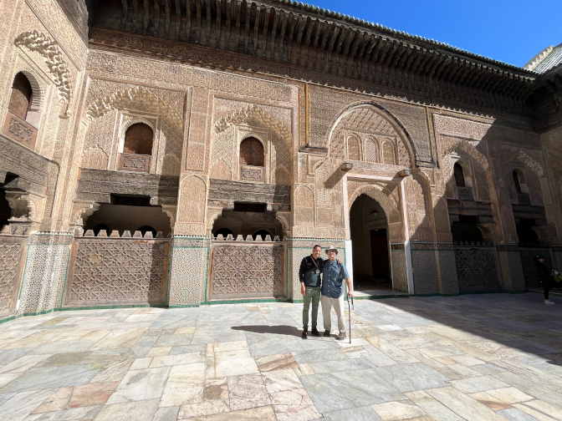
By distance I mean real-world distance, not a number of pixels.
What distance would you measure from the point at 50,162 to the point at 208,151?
113 inches

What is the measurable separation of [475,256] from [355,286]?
3588 millimetres

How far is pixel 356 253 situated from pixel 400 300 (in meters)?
4.82

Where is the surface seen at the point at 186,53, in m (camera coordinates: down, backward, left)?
(-3.76, -5.90, 2.27)

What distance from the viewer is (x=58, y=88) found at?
15.7 ft

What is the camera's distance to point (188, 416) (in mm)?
1604

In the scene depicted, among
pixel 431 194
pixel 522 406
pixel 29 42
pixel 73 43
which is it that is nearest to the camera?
pixel 522 406

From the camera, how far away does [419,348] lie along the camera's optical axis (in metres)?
2.81

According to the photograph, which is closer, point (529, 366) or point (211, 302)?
point (529, 366)

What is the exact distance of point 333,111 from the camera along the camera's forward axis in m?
6.64

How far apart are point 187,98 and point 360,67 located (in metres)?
4.87

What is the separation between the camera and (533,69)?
32.5ft

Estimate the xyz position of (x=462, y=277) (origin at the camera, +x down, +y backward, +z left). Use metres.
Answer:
(1.89, -6.94, -5.08)

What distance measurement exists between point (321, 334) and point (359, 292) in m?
3.54

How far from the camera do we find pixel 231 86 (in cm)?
603

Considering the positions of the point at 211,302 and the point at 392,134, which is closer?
the point at 211,302

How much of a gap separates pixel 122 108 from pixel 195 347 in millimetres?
5447

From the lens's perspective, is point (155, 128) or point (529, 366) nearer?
point (529, 366)

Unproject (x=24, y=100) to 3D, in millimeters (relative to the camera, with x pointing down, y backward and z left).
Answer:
(-1917, -4309, 4468)

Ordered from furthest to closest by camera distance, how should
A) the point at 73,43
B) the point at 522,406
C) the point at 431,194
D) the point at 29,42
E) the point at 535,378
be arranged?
the point at 431,194 → the point at 73,43 → the point at 29,42 → the point at 535,378 → the point at 522,406

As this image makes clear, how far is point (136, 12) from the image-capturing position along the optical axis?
5680 mm

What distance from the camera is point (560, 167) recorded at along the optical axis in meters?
8.04

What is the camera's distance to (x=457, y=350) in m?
2.76
